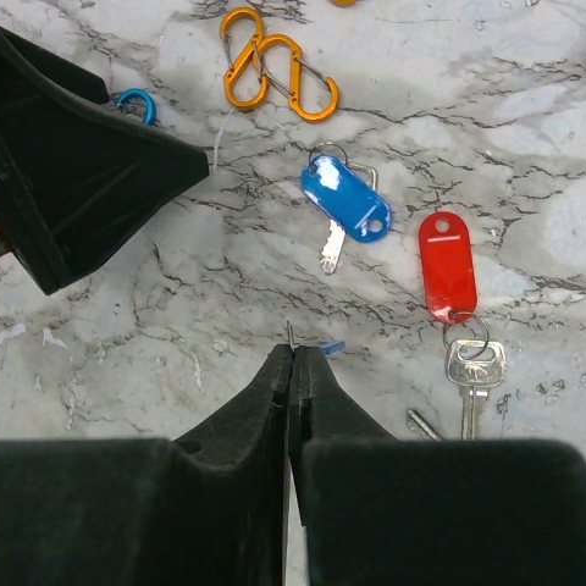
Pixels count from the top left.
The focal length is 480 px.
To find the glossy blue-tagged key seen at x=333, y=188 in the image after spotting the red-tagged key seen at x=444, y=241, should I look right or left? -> left
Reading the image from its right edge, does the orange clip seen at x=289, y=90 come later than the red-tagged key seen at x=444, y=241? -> yes
